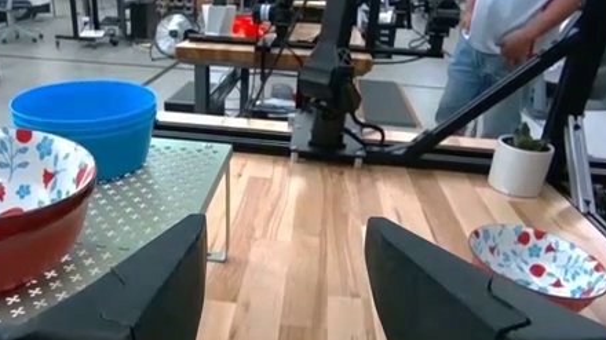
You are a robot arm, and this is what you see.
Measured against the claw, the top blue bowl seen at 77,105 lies left.
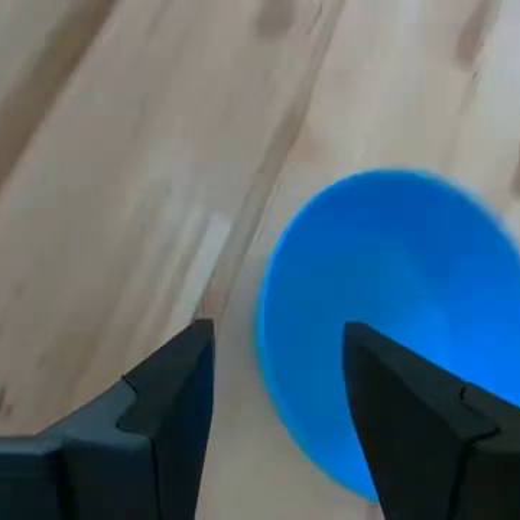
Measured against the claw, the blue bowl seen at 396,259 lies right.
